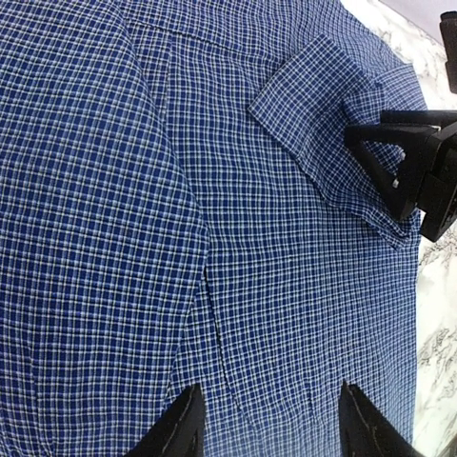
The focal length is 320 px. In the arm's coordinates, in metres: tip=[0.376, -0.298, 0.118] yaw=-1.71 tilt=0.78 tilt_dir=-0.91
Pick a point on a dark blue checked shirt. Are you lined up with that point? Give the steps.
Dark blue checked shirt: at (172, 226)
Going straight down, the gripper lands at: (175, 342)
Offset right in the picture ≈ -0.003 m
Offset up in the picture ≈ 0.066 m
Picture right, in the arm's axes = (cos(yaw), sin(yaw)) = (cos(-1.71), sin(-1.71)) = (-0.139, -0.990)
Picture up, in the arm's axes = (-sin(yaw), cos(yaw)) = (0.990, -0.139)
Move = offset right × picture right + offset up × picture up = -0.003 × (-0.139, -0.990) + 0.066 × (0.990, -0.139) = (0.066, -0.006) m
Target = tip + move = (0.376, -0.298) + (0.066, -0.006) = (0.442, -0.304) m
Distance to move = √(0.066² + (-0.006)²) = 0.066 m
Lined up (within 0.02 m)? 0.066 ≥ 0.02, so no
